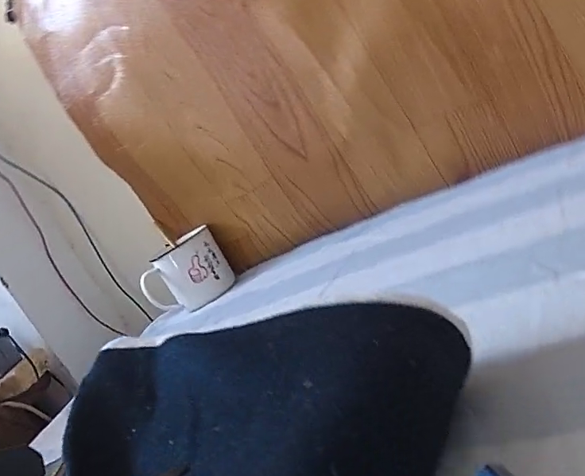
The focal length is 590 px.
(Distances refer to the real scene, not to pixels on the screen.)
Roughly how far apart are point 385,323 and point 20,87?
0.785 m

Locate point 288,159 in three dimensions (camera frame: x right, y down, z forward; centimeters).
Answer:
(-0.5, -9.0, 67.5)

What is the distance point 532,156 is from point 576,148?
5.7 centimetres

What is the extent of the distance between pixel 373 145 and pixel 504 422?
446 millimetres

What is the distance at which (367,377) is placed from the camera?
19.2 cm

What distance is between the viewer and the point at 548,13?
0.486 meters

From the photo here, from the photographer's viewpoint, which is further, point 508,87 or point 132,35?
point 132,35

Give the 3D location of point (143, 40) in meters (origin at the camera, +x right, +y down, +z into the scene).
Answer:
(-0.180, -0.243, 0.678)

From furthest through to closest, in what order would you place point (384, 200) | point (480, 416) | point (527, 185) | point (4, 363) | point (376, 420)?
point (4, 363) → point (384, 200) → point (527, 185) → point (480, 416) → point (376, 420)

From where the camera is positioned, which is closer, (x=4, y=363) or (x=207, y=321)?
(x=207, y=321)

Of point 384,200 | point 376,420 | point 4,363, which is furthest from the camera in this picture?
point 4,363

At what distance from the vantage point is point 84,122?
0.772 m

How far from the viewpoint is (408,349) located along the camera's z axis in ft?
0.672

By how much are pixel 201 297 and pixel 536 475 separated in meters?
0.595

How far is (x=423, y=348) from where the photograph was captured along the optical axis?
0.208m

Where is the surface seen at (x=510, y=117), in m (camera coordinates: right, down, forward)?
(0.211, -0.124, 0.548)

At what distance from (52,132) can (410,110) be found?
52.6 centimetres

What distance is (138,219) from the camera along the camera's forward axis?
83.6 cm

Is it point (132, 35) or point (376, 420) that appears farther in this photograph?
point (132, 35)

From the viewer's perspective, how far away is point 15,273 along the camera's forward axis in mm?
830

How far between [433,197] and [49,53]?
21.54 inches

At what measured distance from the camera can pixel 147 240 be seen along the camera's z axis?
0.846m

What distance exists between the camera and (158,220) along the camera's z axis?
0.816 metres
